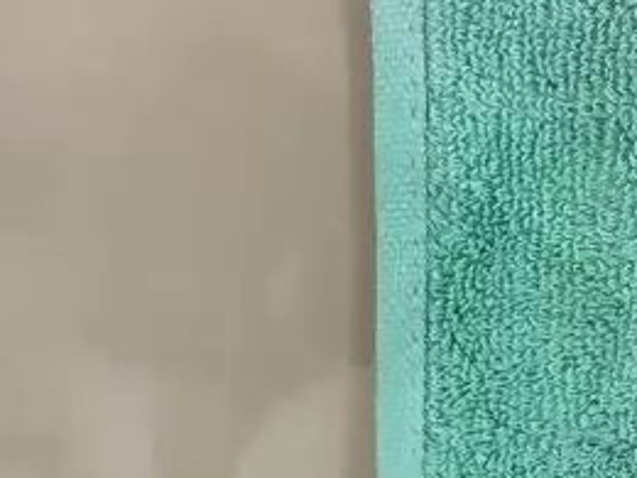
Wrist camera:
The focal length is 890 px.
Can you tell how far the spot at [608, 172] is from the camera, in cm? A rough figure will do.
12 cm.

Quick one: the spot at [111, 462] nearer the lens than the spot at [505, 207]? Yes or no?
No.

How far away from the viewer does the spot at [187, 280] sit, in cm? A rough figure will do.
14 cm.

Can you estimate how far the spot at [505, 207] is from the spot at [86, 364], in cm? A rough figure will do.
7 cm.

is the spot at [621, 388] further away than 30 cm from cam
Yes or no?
No.

